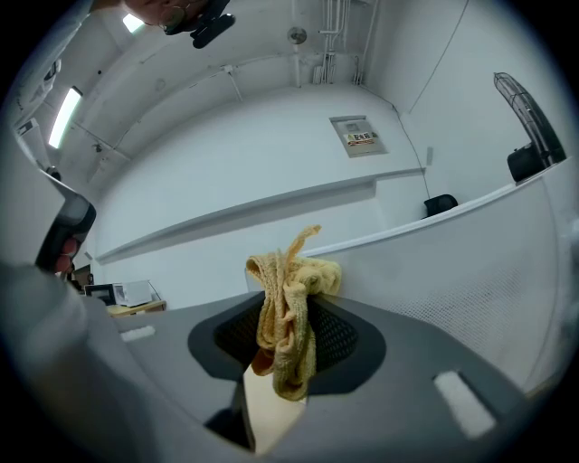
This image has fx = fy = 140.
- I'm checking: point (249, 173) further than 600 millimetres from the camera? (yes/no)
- yes
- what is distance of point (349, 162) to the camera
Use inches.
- about 41.4 inches
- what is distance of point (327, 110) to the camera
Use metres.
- about 1.195 metres
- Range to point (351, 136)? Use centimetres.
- about 114.8 centimetres
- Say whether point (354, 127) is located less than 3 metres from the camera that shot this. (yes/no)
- yes
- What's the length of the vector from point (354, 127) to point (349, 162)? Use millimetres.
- about 519 millimetres
